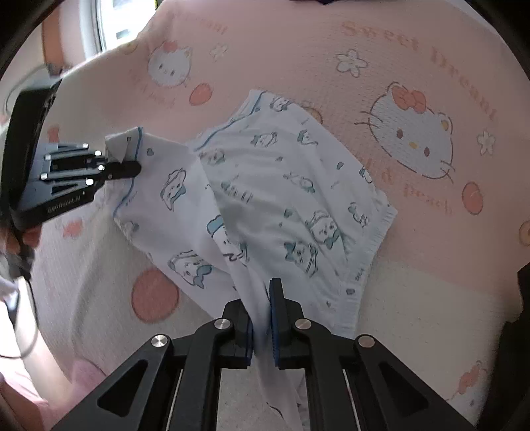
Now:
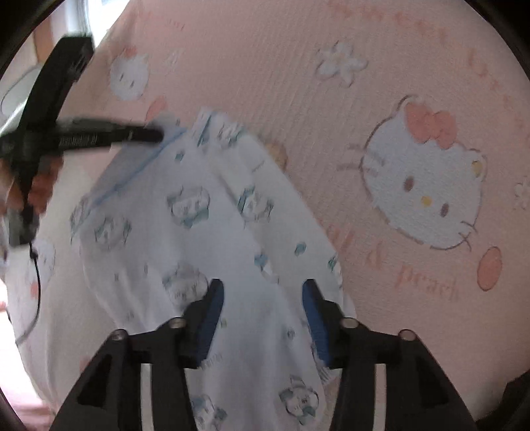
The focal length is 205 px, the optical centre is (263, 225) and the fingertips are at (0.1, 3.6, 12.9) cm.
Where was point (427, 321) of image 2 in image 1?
[432, 224]
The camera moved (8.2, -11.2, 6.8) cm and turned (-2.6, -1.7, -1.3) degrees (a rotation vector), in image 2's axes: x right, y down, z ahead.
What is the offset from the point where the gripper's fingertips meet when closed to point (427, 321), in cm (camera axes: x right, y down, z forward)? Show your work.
Same point in image 1: (432, 224)
Lens distortion: too large to triangulate
Depth by eye ≈ 15.4 cm
Right of the camera ≈ 18.3 cm
Down from the camera ≈ 10.6 cm
Offset = (right, down, depth) - fingertips = (18.3, 10.6, 15.4) - (0.1, 3.6, 12.9) = (18.2, 7.0, 2.5) cm
Is that point where the fingertips would close? no
